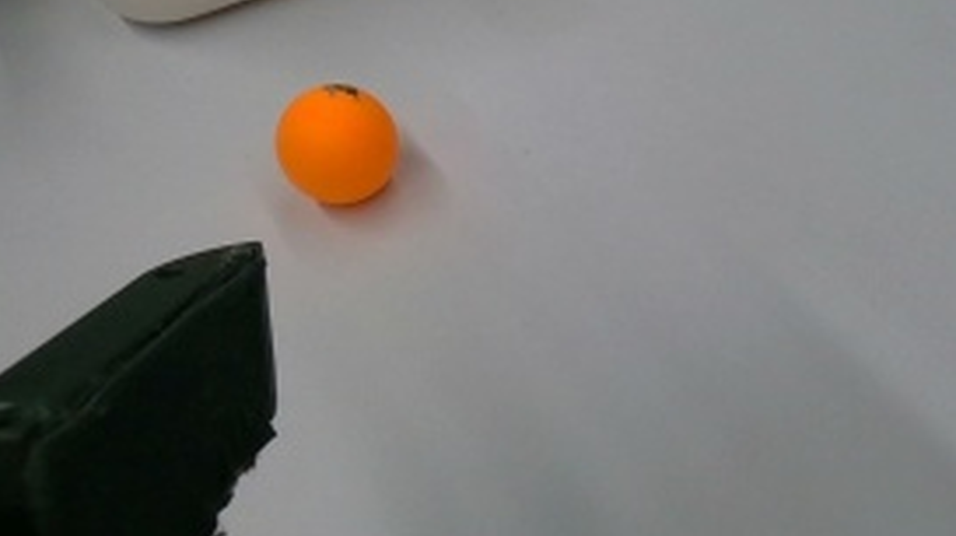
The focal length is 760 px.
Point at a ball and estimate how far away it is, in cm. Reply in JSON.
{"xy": [341, 145], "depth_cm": 24.2}
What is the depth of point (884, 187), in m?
0.276
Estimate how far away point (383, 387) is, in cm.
22.1
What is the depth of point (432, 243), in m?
0.257
